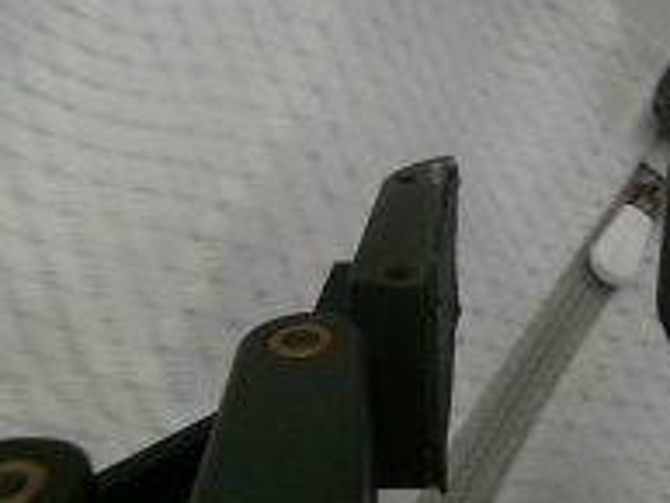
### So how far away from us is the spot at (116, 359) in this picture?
Roughly 13.0 cm.

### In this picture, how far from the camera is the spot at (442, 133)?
I'd estimate 15.4 cm.

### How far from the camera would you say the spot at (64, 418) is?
Depth: 12.6 cm.

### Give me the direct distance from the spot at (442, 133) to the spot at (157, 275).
Straight line: 6.2 cm.

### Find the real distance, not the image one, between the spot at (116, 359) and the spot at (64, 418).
Estimated: 1.1 cm.

